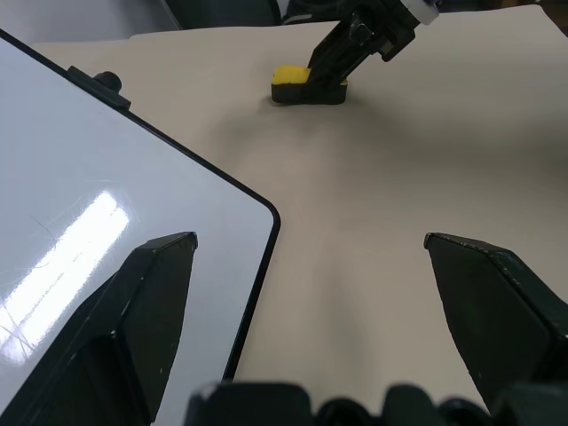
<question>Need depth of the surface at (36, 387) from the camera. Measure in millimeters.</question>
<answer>~52 millimeters.</answer>
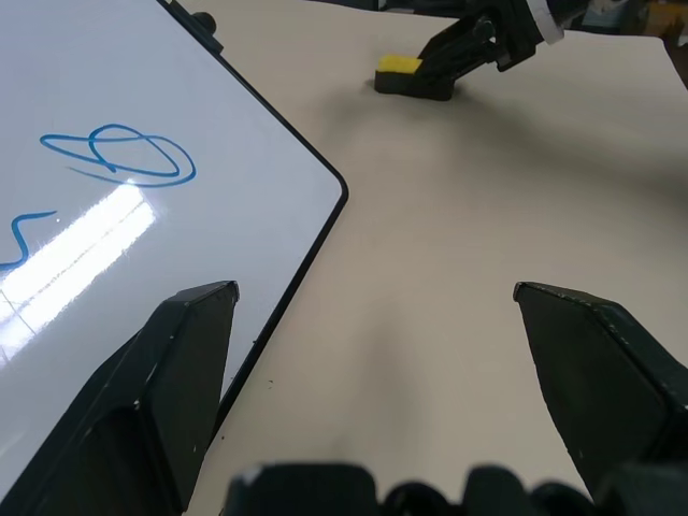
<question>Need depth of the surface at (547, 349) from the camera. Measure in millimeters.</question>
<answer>~88 millimeters.</answer>
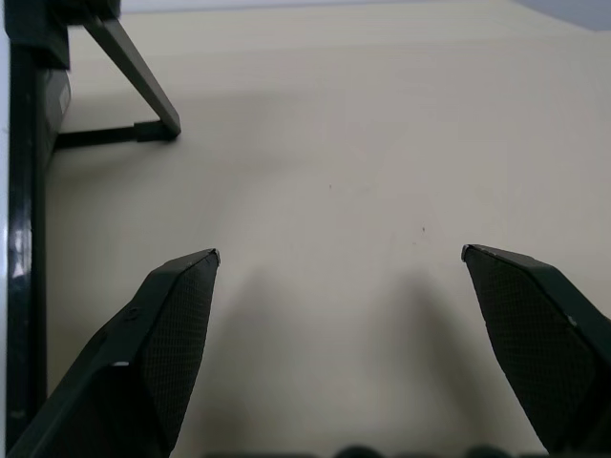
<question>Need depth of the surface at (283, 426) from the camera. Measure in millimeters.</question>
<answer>~91 millimeters.</answer>
